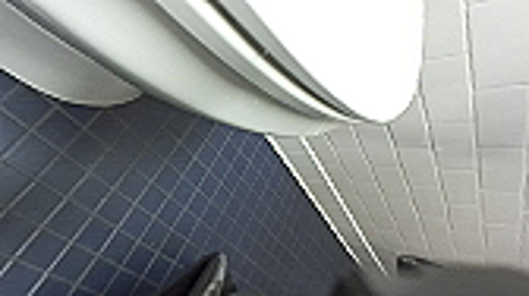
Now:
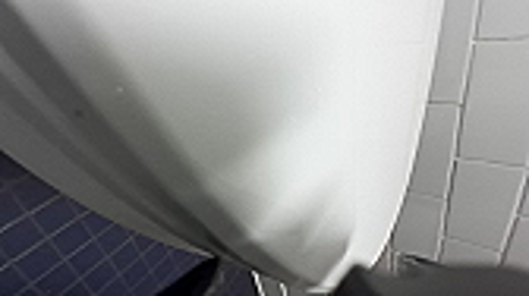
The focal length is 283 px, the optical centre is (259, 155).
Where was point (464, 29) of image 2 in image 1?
out of view
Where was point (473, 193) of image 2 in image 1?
[493, 35]
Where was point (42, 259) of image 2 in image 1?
[138, 221]
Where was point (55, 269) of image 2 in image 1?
[150, 226]
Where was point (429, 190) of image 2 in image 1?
[449, 50]
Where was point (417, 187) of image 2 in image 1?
[436, 52]
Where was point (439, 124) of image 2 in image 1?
out of view
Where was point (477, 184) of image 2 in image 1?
[494, 24]
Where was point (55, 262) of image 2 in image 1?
[148, 221]
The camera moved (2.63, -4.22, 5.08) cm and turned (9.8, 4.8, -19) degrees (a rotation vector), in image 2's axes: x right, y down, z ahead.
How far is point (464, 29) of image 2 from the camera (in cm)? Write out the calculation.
Same point in image 1: out of view, so can't triangulate
Depth by eye: about 32.4 cm
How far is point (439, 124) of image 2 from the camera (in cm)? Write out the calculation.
Same point in image 1: out of view, so can't triangulate
Depth by eye: about 38.8 cm
